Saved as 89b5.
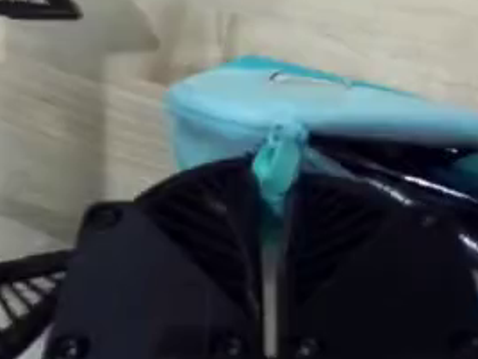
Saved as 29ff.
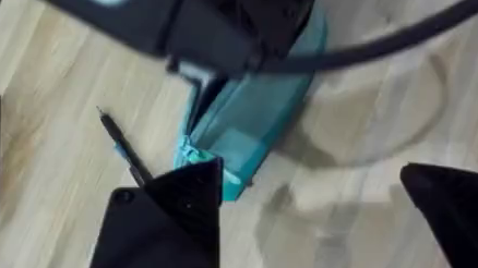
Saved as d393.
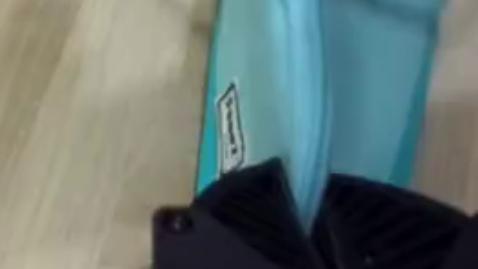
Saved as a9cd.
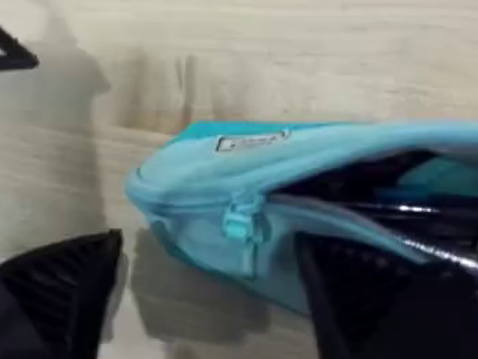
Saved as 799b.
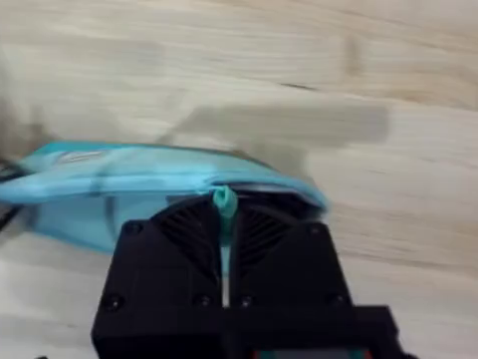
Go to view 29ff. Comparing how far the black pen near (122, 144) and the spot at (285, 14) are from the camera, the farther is the black pen near (122, 144).
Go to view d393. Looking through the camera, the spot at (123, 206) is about 26.9 centimetres away.
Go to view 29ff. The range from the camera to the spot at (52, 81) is 51.8 centimetres.
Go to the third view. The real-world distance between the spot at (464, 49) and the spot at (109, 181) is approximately 17.0 centimetres.
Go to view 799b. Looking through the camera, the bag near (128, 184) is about 21.0 centimetres away.
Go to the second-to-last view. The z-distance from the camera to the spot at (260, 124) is 25.5 centimetres.
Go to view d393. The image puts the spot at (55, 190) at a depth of 26.8 centimetres.
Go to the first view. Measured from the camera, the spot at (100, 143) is 34.1 centimetres away.
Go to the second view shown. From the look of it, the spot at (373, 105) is 39.2 centimetres from the camera.
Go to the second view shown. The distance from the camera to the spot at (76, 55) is 51.7 centimetres.
